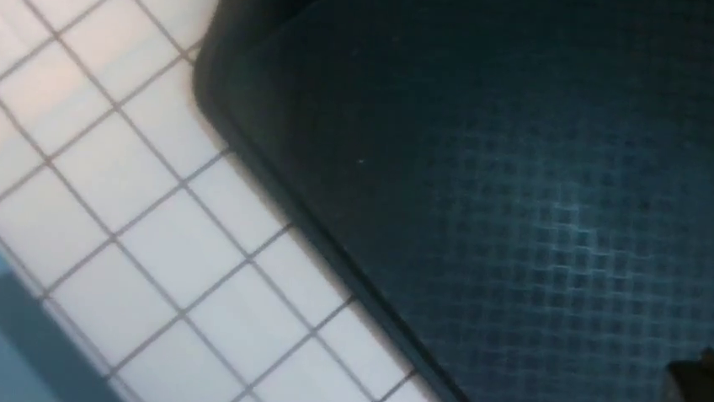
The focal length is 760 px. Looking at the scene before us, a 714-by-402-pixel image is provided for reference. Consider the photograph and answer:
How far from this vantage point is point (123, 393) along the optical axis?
37.4 centimetres

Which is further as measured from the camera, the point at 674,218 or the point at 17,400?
the point at 17,400

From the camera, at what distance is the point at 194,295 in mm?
380

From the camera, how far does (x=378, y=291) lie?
1.247 ft

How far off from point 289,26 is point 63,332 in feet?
0.612

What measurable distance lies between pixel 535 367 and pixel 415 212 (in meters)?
0.099

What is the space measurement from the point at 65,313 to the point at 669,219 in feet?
0.993

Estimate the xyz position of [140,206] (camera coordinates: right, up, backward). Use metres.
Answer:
(-0.104, -0.003, -0.385)

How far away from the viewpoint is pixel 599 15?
39.8 centimetres

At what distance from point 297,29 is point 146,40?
0.074 metres

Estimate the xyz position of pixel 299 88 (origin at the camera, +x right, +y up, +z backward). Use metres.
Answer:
(-0.029, 0.056, -0.392)

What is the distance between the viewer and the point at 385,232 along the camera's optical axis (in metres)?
0.384

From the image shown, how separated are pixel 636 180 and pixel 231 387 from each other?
22.9cm

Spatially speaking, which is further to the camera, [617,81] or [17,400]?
[17,400]

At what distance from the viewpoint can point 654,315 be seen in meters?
0.379

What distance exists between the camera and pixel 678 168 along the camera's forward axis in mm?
389

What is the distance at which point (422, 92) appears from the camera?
1.288ft

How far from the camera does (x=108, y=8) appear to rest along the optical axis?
0.399m

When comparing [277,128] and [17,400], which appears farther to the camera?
[17,400]

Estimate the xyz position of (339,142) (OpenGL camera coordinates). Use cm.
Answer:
(-0.9, 2.9, -38.9)

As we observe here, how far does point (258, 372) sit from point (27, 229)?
0.419 feet
